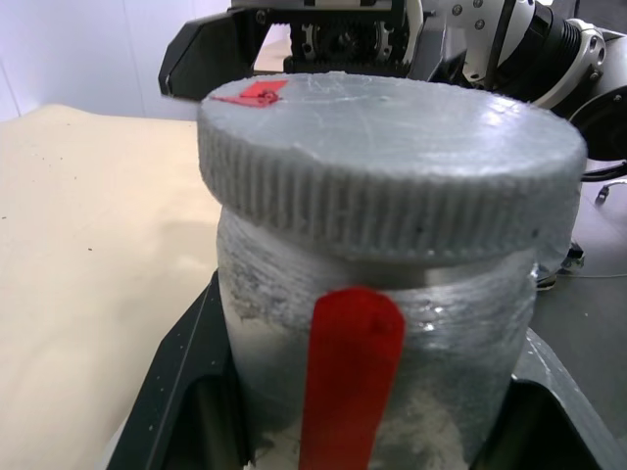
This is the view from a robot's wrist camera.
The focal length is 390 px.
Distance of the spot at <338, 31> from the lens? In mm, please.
150 millimetres
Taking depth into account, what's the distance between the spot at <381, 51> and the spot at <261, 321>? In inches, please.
5.1 inches
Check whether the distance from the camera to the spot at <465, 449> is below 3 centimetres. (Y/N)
N
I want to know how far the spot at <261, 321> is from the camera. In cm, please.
5.7 centimetres
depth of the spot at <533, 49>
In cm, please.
21.9 centimetres
